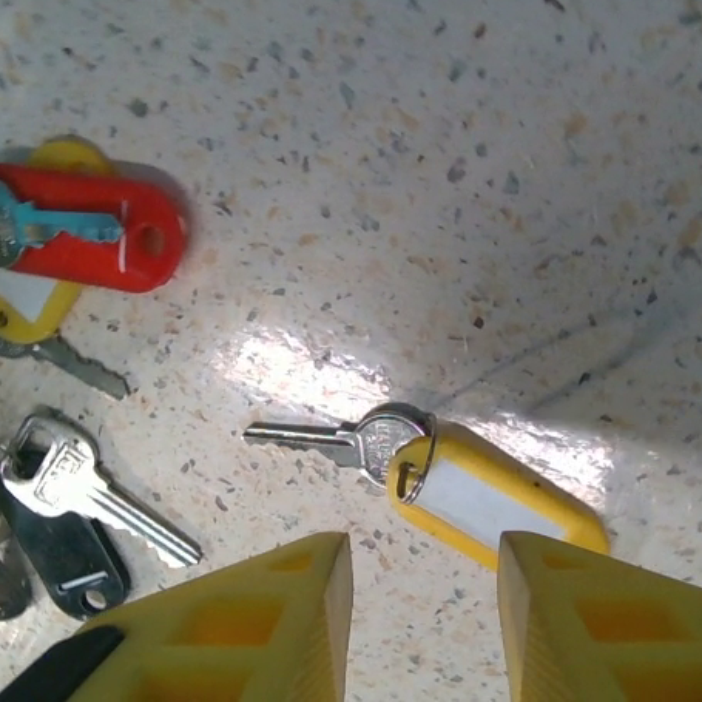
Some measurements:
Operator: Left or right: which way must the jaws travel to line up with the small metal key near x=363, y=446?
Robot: Left.
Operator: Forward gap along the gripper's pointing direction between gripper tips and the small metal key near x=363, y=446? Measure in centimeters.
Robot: 3.5 cm.
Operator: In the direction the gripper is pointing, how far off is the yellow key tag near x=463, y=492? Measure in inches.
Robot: 1.0 in.
